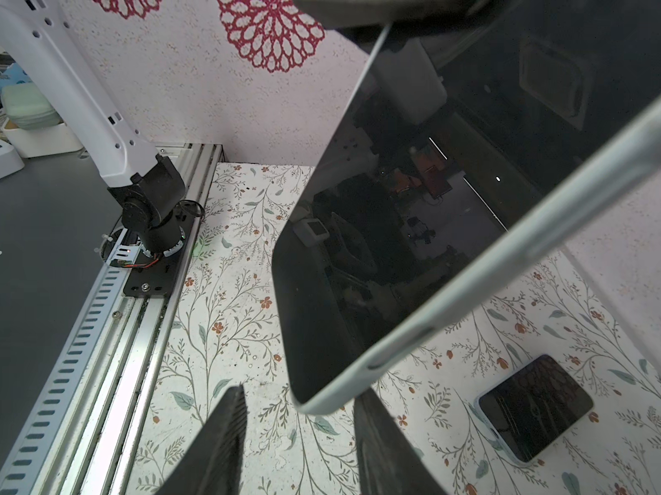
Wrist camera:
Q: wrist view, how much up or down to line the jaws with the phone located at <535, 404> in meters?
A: down 0.247 metres
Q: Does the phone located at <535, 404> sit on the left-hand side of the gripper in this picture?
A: no
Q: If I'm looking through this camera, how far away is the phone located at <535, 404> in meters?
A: ~0.357 metres
